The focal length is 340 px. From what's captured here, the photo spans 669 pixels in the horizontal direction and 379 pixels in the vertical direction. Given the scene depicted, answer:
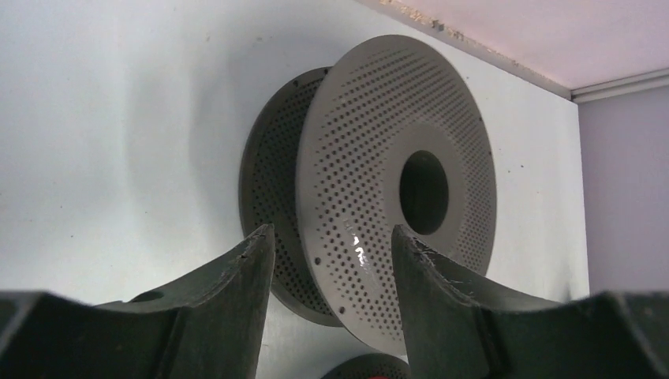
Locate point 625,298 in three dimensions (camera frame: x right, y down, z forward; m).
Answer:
(0.029, 0.011, 0.034)

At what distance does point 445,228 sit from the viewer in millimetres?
231

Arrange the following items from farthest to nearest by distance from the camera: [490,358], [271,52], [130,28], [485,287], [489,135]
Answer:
[489,135] > [271,52] > [130,28] > [485,287] > [490,358]

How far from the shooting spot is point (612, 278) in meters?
0.70

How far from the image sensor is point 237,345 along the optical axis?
0.09m

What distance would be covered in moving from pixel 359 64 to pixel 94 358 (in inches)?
6.72

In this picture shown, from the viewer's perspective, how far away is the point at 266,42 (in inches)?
8.70

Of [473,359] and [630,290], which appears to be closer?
[473,359]

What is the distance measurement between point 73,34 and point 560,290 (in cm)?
69.4

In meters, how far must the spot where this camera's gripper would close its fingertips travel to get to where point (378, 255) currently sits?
0.04

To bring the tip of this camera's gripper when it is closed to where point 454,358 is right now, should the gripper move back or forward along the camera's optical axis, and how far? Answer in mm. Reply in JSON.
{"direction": "back", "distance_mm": 82}

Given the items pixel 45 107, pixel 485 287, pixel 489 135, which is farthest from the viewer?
pixel 489 135

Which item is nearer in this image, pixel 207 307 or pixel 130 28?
pixel 207 307

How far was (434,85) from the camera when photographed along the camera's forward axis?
226 mm

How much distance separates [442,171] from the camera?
9.21 inches

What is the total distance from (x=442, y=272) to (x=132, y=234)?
15.0 cm

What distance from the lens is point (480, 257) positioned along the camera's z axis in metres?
0.26

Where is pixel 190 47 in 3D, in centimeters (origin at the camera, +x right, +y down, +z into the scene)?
(-8.2, -8.0, 18.9)

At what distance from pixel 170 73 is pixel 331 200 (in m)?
0.11

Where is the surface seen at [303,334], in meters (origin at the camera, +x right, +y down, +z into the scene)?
(-0.023, 0.098, 0.230)

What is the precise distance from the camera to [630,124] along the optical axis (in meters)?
0.67

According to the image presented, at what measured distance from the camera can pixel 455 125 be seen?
0.789ft

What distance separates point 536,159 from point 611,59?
20.7 centimetres

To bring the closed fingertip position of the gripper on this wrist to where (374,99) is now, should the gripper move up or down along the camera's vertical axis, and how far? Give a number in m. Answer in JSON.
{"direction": "up", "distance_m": 0.069}

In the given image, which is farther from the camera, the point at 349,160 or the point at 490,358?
the point at 349,160

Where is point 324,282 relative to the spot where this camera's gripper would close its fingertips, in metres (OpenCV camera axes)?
(-0.004, 0.025, 0.012)

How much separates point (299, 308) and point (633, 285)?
0.77 metres
